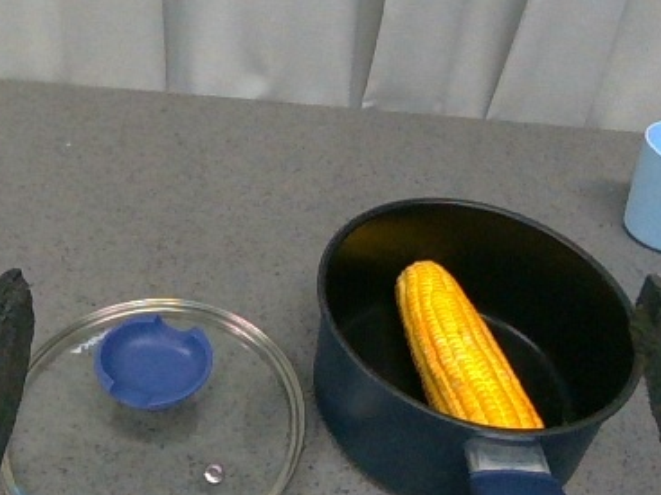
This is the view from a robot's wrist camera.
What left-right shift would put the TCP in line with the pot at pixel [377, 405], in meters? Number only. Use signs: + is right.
0.046
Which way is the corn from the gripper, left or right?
right
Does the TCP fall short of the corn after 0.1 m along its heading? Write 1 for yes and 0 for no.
1
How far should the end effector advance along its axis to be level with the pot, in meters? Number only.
0.162
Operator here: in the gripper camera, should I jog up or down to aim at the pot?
down
